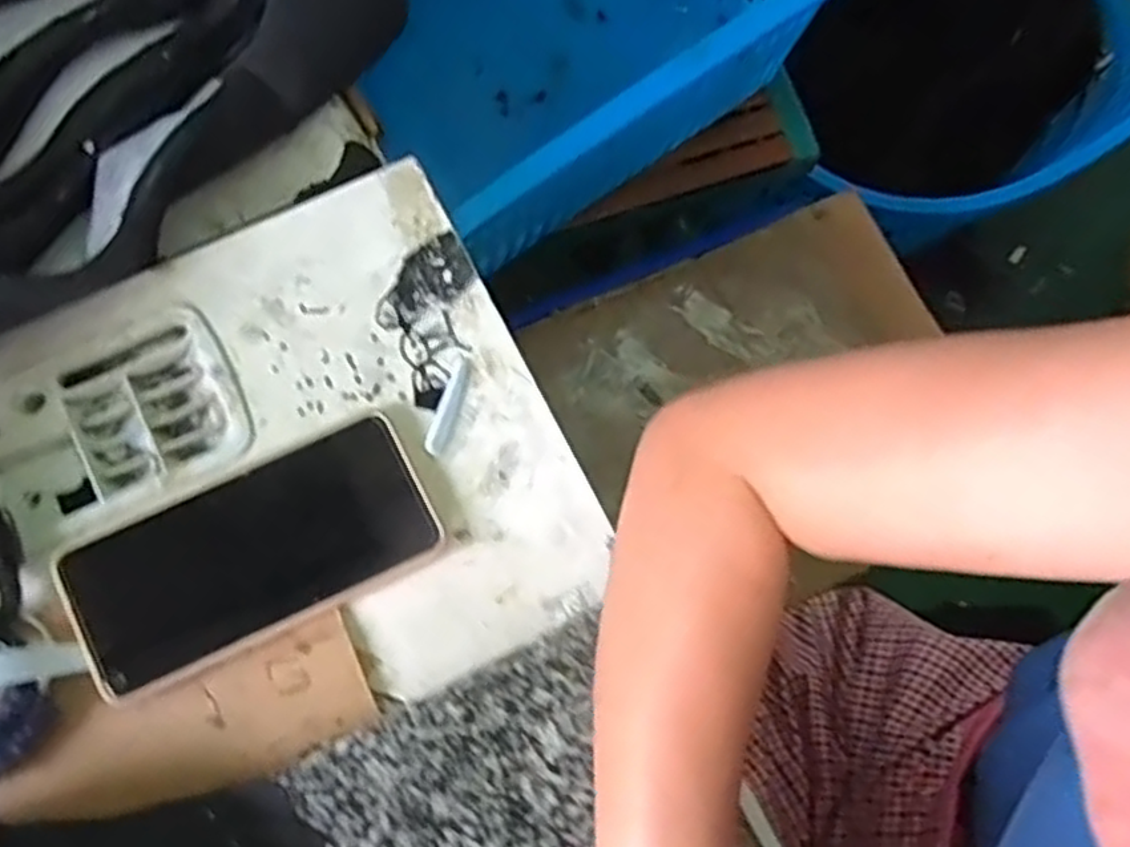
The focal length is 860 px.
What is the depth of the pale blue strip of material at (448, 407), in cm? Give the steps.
Edges: (469, 360), (431, 456)
Real size ≈ 4.9 cm
Apparent size = sqrt((469 - 431)^2 + (456 - 360)^2) = 103 px
Depth = focal length * real size / apparent size = 860 * 4.9 / 103 = 40.9 cm
